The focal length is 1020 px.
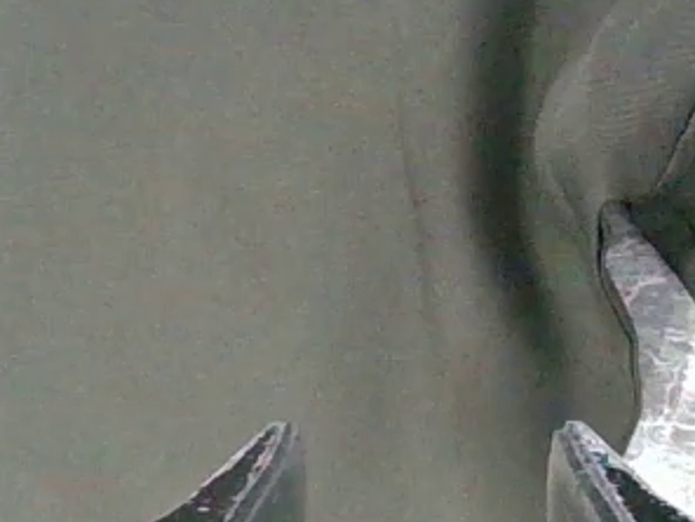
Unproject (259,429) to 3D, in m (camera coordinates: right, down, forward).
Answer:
(-0.018, 0.035, 0.209)

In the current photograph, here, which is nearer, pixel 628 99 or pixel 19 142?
pixel 628 99

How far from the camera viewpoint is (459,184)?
0.193m

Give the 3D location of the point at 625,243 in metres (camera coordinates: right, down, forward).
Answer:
(0.051, -0.003, 0.183)

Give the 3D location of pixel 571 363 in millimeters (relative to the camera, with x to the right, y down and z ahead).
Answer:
(42, 19, 186)

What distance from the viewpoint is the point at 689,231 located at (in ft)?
0.586

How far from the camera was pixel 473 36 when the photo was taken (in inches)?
7.46

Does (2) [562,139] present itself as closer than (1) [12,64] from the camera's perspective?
Yes

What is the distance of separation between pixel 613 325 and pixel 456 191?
39 millimetres

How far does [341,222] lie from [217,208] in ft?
0.088

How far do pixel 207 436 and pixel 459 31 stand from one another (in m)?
0.096

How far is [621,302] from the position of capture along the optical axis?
0.601ft

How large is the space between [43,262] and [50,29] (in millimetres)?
49

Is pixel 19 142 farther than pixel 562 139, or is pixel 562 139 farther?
pixel 19 142

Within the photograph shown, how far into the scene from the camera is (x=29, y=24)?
8.83 inches

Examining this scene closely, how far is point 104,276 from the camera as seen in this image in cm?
22.0

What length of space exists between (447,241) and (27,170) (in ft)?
0.309

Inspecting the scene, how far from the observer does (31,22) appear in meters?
0.224

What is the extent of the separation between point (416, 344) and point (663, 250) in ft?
0.164

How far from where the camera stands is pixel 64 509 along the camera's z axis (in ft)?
0.740

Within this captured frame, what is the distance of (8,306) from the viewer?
22.9cm
